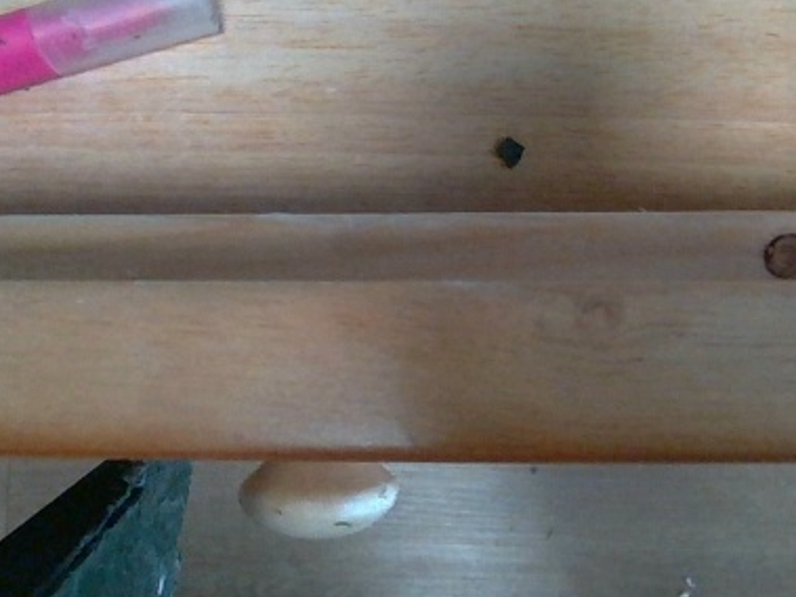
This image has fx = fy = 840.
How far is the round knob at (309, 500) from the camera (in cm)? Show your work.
True size ≈ 2.4 cm
Edges: (240, 500), (395, 500)
Size in pixels = 395 - 240 = 155 px
Distance = focal length * true size / size in pixels = 840 * 2.4 / 155 = 13.0 cm
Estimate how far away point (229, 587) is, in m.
0.44
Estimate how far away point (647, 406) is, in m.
0.07
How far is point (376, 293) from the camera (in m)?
0.07
